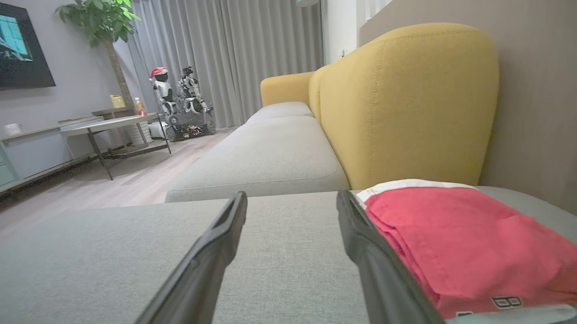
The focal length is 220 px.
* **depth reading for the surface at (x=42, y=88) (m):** 2.1
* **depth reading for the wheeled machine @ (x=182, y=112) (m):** 3.3
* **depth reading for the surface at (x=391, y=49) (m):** 0.5
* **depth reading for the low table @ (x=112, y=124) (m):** 1.8
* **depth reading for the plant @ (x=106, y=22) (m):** 2.6
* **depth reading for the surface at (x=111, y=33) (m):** 2.7
